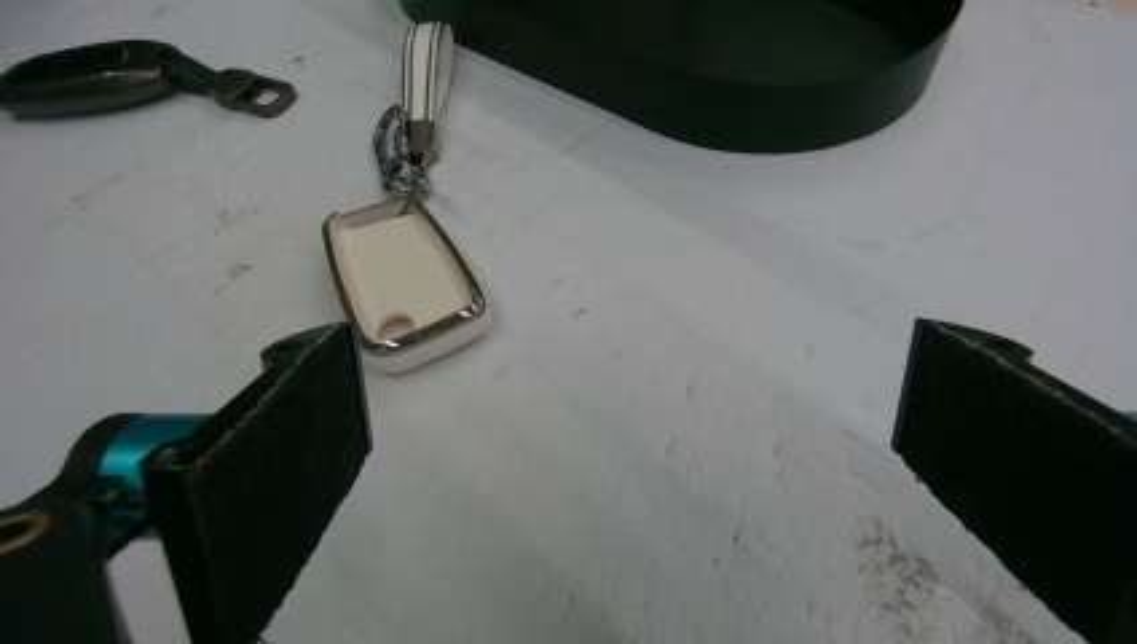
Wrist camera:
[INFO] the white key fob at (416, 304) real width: 0.039 m
